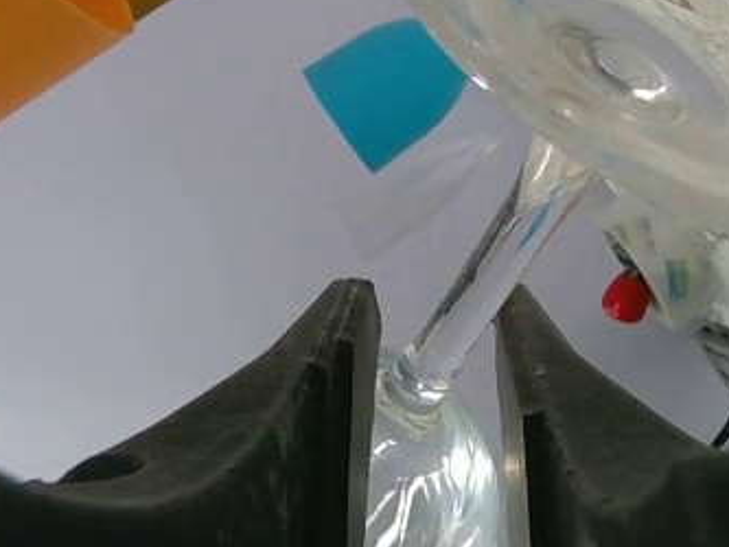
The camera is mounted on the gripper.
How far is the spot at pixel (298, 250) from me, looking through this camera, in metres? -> Its depth is about 0.867 metres.
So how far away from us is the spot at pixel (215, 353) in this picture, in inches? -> It's about 34.8 inches away.
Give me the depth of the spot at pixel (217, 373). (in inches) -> Estimated at 34.8 inches.
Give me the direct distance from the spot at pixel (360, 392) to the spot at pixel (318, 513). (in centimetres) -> Roughly 2.9 centimetres.
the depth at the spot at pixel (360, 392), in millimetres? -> Maybe 125 millimetres.
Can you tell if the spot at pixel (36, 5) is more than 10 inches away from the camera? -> No.
